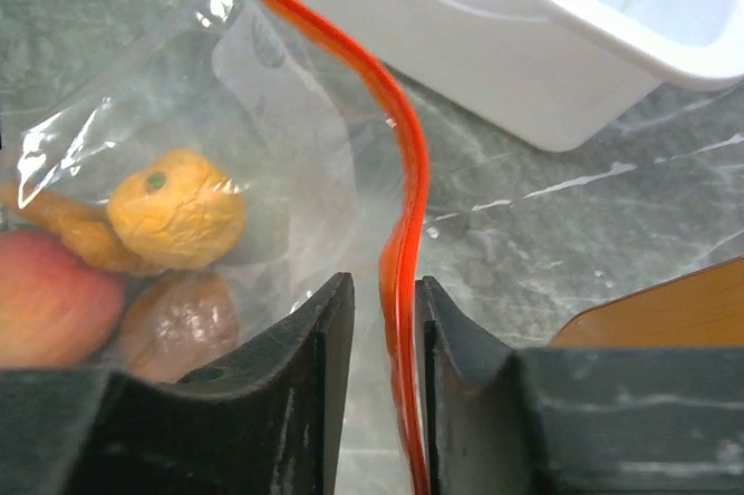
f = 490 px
How much reach is still needed along the approach axis to get level with the red-pink fruit located at (32, 304)? Report lengths in centimeters. Leave out the unit.

2.8

left shift needed to align gripper with the red-pink fruit located at (32, 304)? Reply YES or NO.

YES

